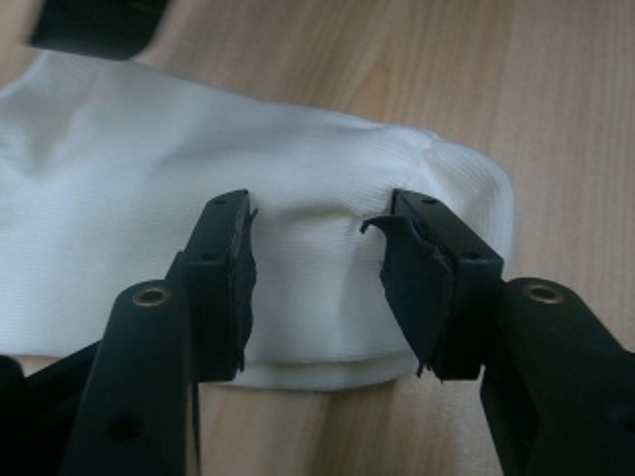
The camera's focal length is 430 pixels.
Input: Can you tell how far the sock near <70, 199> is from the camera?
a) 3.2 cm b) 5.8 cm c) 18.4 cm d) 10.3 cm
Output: d
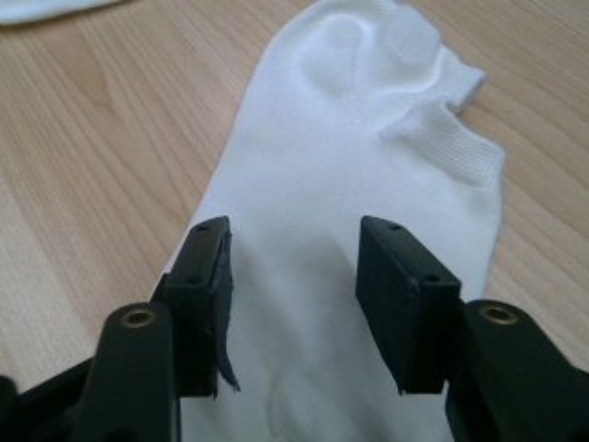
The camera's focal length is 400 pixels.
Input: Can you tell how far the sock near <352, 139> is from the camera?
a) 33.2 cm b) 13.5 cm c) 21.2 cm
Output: b
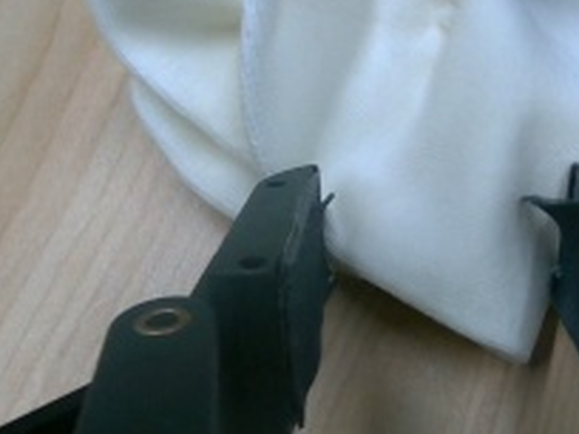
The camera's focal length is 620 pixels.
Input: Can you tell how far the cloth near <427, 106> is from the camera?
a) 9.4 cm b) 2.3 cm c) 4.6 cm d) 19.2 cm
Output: a
